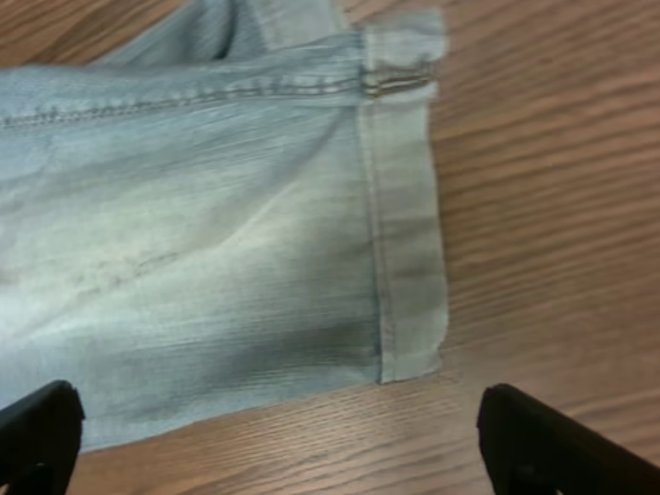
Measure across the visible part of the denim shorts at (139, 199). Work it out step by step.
Physical span ≈ 24.5 cm
Opposite edges: (139, 38), (141, 438)
Span in the image = sqrt((141 - 139)^2 + (438 - 38)^2) = 400 px
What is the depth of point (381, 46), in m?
0.221
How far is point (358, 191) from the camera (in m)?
0.239
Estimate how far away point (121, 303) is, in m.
0.265
